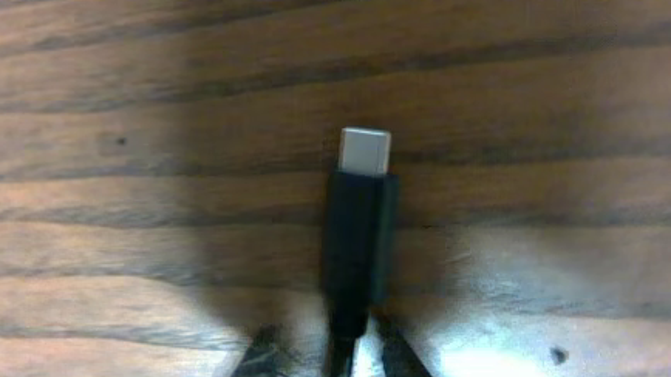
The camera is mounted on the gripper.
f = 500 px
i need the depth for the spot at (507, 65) about 8.1 centimeters
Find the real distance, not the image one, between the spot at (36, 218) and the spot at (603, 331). about 11.0 centimeters
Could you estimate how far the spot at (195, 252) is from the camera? about 9.6 centimeters
